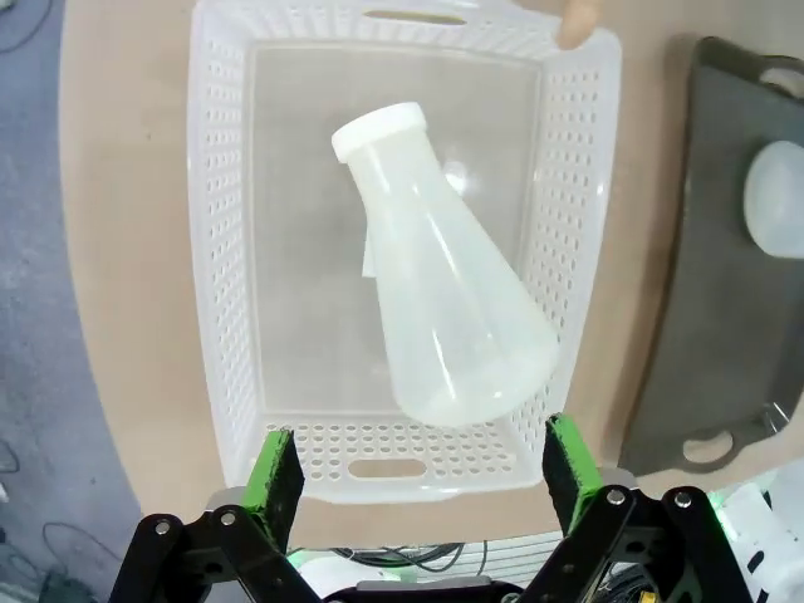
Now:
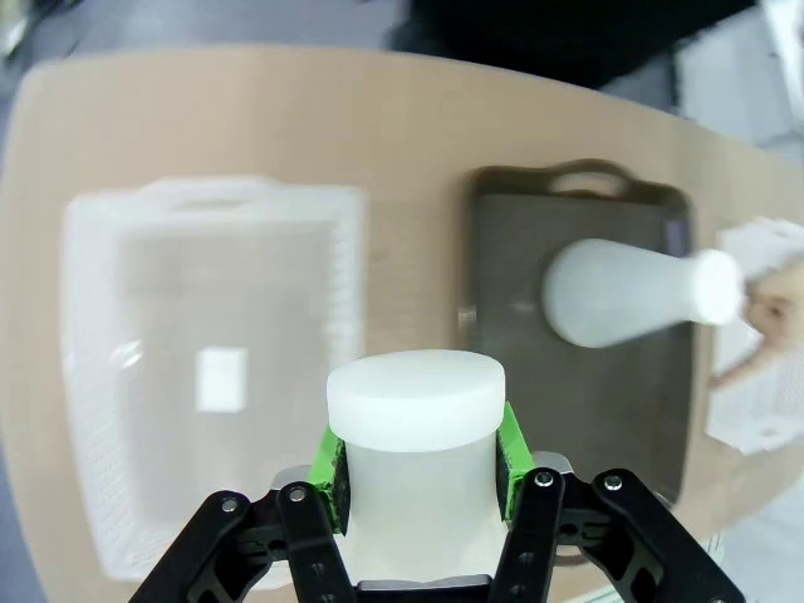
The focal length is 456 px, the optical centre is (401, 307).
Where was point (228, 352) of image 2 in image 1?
[401, 211]
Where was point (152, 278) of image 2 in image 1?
[303, 106]
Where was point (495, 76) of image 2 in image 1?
out of view
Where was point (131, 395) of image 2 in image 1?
[264, 259]
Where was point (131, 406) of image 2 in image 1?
[263, 273]
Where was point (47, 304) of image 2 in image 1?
[142, 145]
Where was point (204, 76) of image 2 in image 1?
out of view
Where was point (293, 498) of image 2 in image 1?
on the gripper
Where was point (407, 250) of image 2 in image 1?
[624, 109]
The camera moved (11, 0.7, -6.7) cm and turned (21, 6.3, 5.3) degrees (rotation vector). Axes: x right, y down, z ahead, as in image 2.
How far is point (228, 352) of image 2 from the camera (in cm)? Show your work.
Match in image 1: (401, 211)
Lens distortion: too large to triangulate
Depth: about 35.2 cm
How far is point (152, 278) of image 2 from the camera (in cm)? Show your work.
Match in image 1: (303, 106)
Lens distortion: too large to triangulate
Depth: about 33.6 cm
